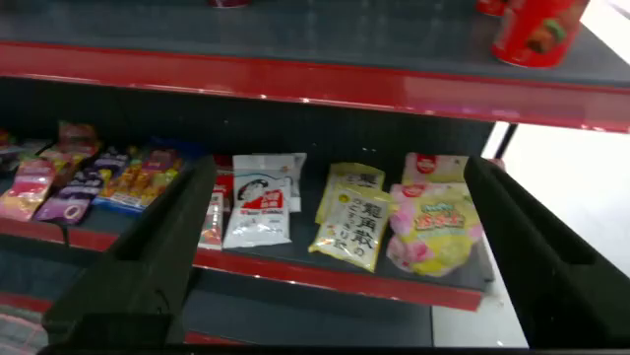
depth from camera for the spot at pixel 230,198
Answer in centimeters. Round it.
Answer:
72 cm.
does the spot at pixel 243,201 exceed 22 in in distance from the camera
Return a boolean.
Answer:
True
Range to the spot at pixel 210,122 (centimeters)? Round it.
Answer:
81 cm.
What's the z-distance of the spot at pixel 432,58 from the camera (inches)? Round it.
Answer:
13 in.
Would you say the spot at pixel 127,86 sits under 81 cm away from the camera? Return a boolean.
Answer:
True
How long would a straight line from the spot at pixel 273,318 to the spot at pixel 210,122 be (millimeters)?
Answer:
586 mm.
